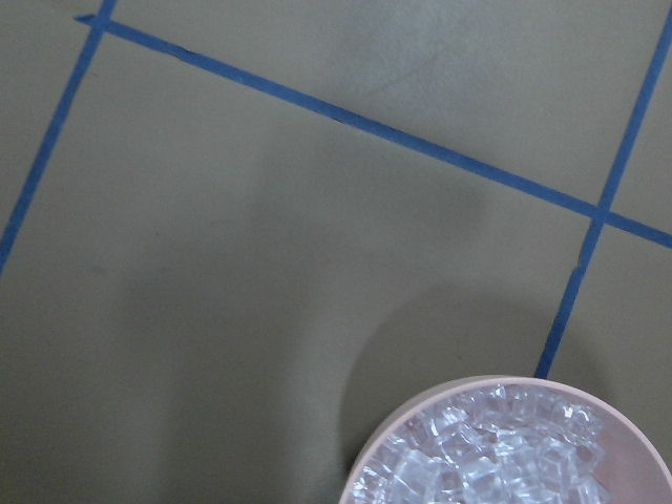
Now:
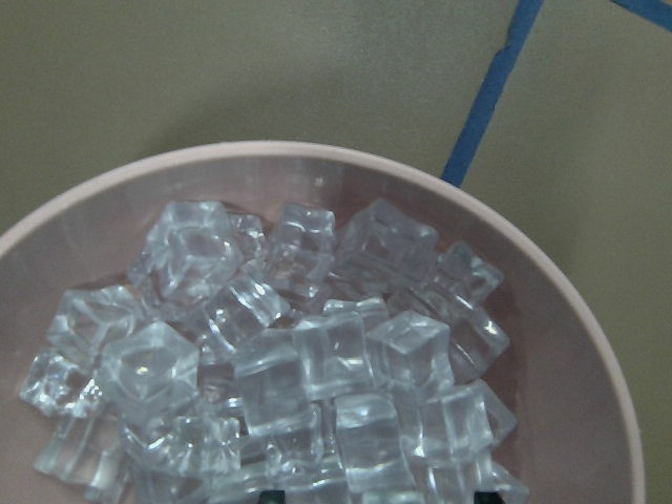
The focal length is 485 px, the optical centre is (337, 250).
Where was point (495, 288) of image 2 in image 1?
[599, 428]
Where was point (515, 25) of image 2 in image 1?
[582, 253]
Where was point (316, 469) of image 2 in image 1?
out of view
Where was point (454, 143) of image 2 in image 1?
[551, 323]
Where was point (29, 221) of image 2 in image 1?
[401, 418]
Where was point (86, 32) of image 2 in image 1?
[339, 273]
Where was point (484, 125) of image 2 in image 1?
[568, 312]
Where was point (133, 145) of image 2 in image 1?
[366, 335]
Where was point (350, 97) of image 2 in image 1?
[489, 300]
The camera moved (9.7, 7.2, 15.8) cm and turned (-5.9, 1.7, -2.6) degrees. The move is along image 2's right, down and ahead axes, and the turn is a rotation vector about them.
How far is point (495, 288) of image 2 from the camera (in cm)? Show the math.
In image 1: (599, 428)
Lens distortion: small
With the camera's turn undone = (599, 428) rotated by (5.9, -1.7, 2.6) degrees = (566, 382)
Parallax in y = 382 - 288 = 94 px
Pixels from centre = 382 - 250 = 132 px
Depth = (focal length · move down - pixels from centre · move ahead) / parallax = (485 · 7.2 - 132 · 15.8) / 94 = (3492 - 2085.6) / 94 = 1406.4 / 94 = 15.0 cm
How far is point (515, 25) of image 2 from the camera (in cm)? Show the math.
In image 1: (582, 253)
Lens distortion: small
With the camera's turn undone = (582, 253) rotated by (5.9, -1.7, 2.6) degrees = (566, 214)
Parallax in y = 214 - 25 = 189 px
Pixels from centre = 214 - 250 = -36 px
Depth = (focal length · move down - pixels from centre · move ahead) / parallax = (485 · 7.2 - (-36) · 15.8) / 189 = (3492 - (-568.8)) / 189 = 4060.8 / 189 = 21.5 cm
